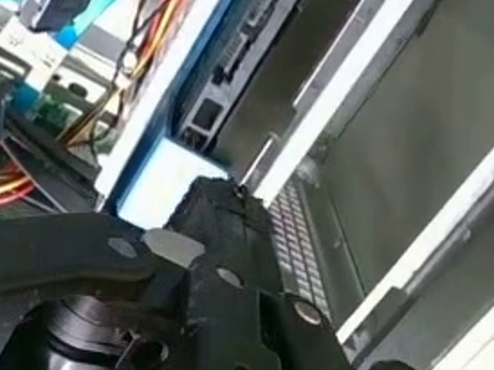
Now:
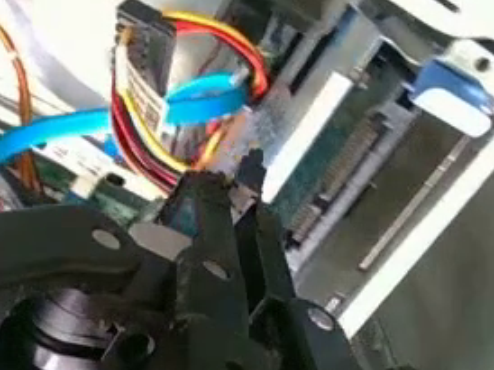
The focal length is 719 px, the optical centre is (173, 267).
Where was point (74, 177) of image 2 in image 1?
[29, 68]
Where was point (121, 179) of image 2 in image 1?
[82, 86]
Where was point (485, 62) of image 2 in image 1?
out of view
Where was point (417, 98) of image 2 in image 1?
out of view
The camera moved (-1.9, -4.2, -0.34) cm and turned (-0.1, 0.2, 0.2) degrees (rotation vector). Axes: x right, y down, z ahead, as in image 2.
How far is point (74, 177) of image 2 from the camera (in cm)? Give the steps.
Match in image 1: (29, 68)
Lens distortion: small
With the camera's turn undone = (29, 68) rotated by (0.1, -0.2, -0.2) degrees = (26, 67)
Disparity in y = 67 - 177 = -110 px
Pixels from centre = 67 - 267 = -200 px
Depth = (focal length · move down - pixels from centre · move ahead) / disparity = (719 · (-4.2) - (-200) · (-0.34)) / (-110) = (-3019.8 - 68) / (-110) = -3087.8 / (-110) = 28.1 cm
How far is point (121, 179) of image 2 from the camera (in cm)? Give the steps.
Match in image 1: (82, 86)
Lens distortion: small
With the camera's turn undone = (82, 86) rotated by (0.1, -0.2, -0.2) degrees = (79, 85)
Disparity in y = 85 - 179 = -94 px
Pixels from centre = 85 - 267 = -182 px
Depth = (focal length · move down - pixels from centre · move ahead) / disparity = (719 · (-4.2) - (-182) · (-0.34)) / (-94) = (-3019.8 - 61.88) / (-94) = -3081.68 / (-94) = 32.8 cm
